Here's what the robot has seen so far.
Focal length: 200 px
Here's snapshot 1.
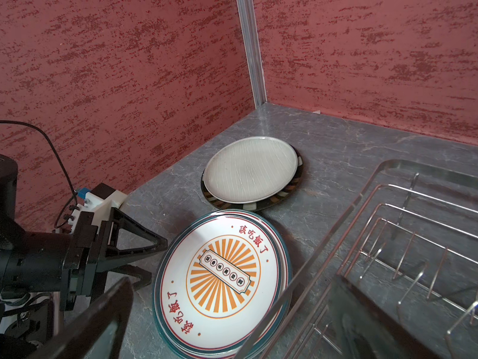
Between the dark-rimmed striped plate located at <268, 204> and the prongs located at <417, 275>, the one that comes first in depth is the prongs.
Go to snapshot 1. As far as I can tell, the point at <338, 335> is 9.0 centimeters from the camera.
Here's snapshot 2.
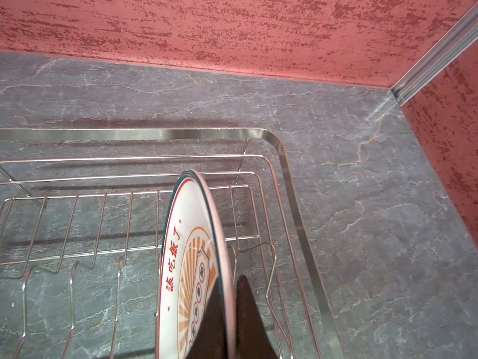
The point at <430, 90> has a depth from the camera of 46.0 centimeters.
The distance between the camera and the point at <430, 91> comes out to 46.2 centimeters.
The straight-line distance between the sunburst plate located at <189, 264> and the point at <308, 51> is 42.2 centimeters.
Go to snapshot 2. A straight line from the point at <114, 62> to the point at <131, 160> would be 20.2 centimeters long.
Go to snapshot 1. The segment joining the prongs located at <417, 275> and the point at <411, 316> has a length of 4.9 centimeters.
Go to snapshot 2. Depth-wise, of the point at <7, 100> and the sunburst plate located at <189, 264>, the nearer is the sunburst plate located at <189, 264>.
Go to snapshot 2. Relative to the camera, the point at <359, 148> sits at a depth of 37.4 centimeters.
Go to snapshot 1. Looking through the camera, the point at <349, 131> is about 49.6 centimeters away.
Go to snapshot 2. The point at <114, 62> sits 34.8 centimeters from the camera.
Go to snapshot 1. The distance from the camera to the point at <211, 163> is 48.3 centimeters.
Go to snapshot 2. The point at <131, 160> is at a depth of 27.7 centimeters.
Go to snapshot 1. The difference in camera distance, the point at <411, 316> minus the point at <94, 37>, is -17.5 centimeters.
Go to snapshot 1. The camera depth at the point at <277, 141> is 47.8 centimeters.
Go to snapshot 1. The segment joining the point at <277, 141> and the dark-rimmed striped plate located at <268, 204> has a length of 17.0 centimeters.
